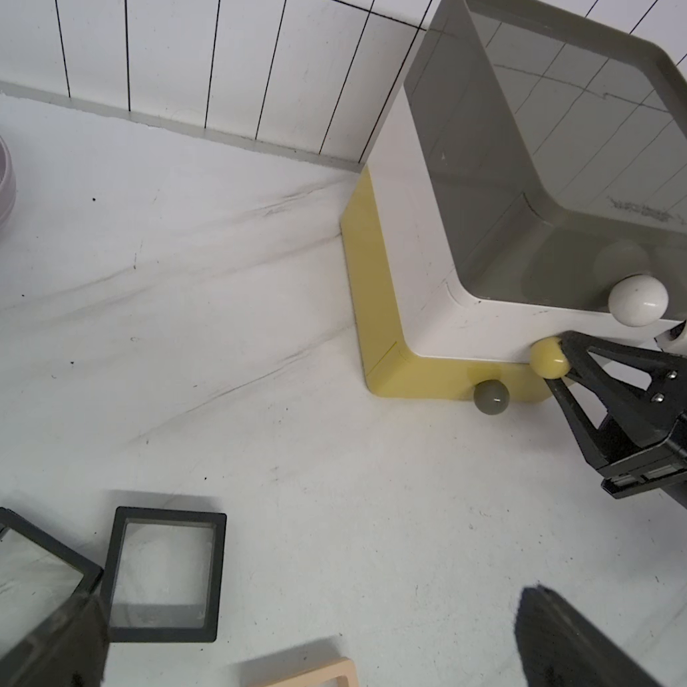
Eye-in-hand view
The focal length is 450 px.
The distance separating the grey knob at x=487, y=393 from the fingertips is 32cm.
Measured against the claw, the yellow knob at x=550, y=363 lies right.
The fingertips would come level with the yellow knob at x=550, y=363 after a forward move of 21cm.
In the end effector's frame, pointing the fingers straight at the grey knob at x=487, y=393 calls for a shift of 16cm to the right and 11cm down.
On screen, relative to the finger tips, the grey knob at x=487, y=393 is higher.
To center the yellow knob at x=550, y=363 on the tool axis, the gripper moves 17cm to the right and 6cm down.
